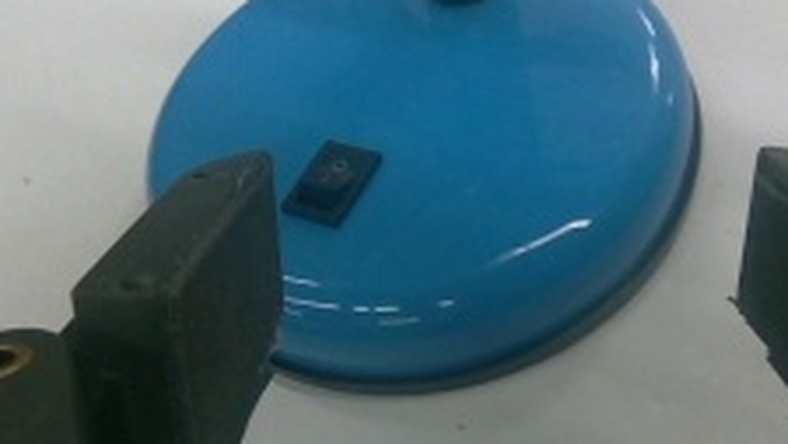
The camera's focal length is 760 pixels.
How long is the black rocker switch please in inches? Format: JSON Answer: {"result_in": 0.8}
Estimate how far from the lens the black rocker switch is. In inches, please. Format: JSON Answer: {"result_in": 6.8}
